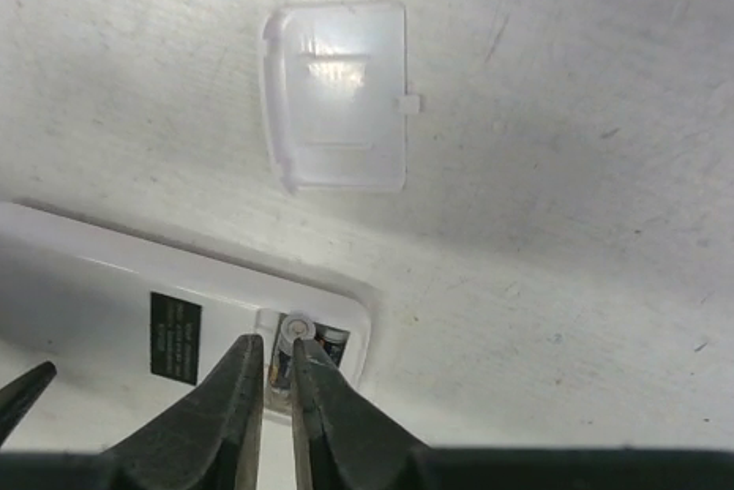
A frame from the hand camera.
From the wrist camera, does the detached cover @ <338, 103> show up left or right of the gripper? Right
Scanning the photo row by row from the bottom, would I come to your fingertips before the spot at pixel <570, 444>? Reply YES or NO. NO
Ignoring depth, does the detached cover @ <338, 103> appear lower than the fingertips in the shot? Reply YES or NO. NO
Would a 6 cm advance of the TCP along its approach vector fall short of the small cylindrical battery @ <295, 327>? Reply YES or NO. NO
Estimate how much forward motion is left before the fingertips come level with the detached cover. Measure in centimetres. About 5.7 cm
